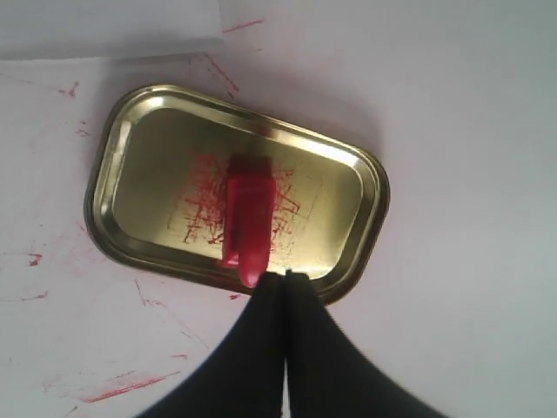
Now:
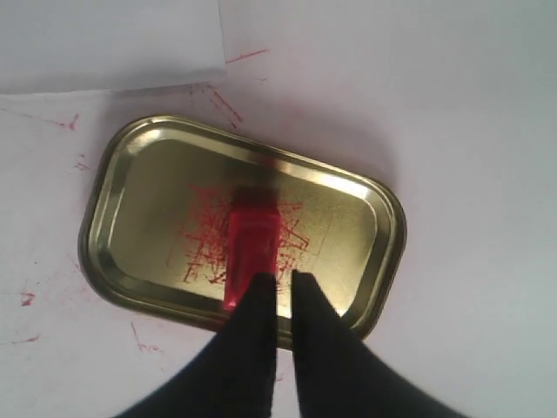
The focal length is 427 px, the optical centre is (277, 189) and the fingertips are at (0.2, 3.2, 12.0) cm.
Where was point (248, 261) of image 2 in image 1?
[246, 224]
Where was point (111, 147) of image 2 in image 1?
[113, 115]
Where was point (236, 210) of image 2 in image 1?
[234, 176]
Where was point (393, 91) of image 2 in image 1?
[380, 64]
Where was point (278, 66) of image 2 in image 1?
[273, 37]
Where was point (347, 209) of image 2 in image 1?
[336, 176]
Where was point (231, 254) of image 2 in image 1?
[229, 218]
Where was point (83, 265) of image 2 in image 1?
[89, 227]
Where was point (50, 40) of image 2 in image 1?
[49, 7]
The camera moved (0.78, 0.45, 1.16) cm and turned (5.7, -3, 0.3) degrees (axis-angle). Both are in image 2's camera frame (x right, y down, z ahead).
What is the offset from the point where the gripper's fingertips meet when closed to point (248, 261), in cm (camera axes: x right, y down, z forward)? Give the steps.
In image 1: (246, 224)
Lens distortion: small
Without the rotation = (246, 224) rotated by (-5.7, 3, -0.3) degrees = (268, 267)
Parallax in x = 268 - 248 = 20 px
Pixels from centre = 268 - 277 = -9 px
Depth = (focal length * move right - pixels from centre * move ahead) / parallax = (427 * 0.78 - (-9) * 1.16) / 20 = (333.06 - (-10.44)) / 20 = 343.5 / 20 = 17.2 cm
Right of the camera = (x - centre x) * depth / focal length = (248 - 277) * 17.2 / 427 = -1.2 cm
Down from the camera = (y - centre y) * depth / focal length = (261 - 189) * 17.2 / 427 = 2.9 cm
Offset = (right, down, depth) - fingertips = (-1.2, 2.9, 17.2) - (0.2, 3.2, 12.0) = (-1.4, -0.3, 5.2) cm
Is that point where the fingertips would close? no
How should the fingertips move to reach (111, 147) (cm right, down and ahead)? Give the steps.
In image 1: (113, 115)
Lens distortion: small
Without the rotation = (113, 115) rotated by (-5.7, 3, -0.3) degrees = (140, 160)
Parallax in x = 140 - 111 = 29 px
Pixels from centre = 140 - 277 = -137 px
Depth = (focal length * move right - pixels from centre * move ahead) / parallax = (427 * 0.78 - (-137) * 1.16) / 29 = (333.06 - (-158.92)) / 29 = 491.98 / 29 = 17.0 cm
Right of the camera = (x - centre x) * depth / focal length = (111 - 277) * 17.0 / 427 = -6.6 cm
Down from the camera = (y - centre y) * depth / focal length = (147 - 189) * 17.0 / 427 = -1.7 cm
Offset = (right, down, depth) - fingertips = (-6.6, -1.7, 17.0) - (0.2, 3.2, 12.0) = (-6.8, -4.9, 5.0) cm
Is that point where the fingertips would close? no
